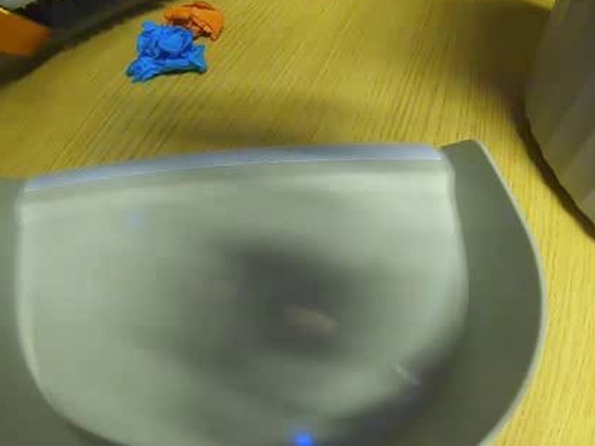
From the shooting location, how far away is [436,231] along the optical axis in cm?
16.7

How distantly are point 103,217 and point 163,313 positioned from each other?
5.0 cm

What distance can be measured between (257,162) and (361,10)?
192mm

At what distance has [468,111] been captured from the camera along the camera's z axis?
23.2 cm

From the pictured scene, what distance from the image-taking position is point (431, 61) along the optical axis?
0.256 m

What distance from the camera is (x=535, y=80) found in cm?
20.6

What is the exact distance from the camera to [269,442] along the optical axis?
0.130m

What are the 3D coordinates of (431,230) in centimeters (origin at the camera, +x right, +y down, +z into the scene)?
(5.0, 0.2, 16.8)

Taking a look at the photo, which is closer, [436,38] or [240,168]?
[240,168]

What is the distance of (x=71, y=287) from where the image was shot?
154 millimetres

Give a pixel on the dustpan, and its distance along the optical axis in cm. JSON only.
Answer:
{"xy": [240, 322], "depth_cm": 15.3}

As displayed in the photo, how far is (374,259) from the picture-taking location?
16.3cm

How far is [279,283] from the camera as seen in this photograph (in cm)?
16.0

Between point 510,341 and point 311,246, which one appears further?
point 311,246

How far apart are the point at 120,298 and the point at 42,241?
4.4 centimetres

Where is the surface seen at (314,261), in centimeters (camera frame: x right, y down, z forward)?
(0.6, 1.5, 16.3)

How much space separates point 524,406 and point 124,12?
355 mm
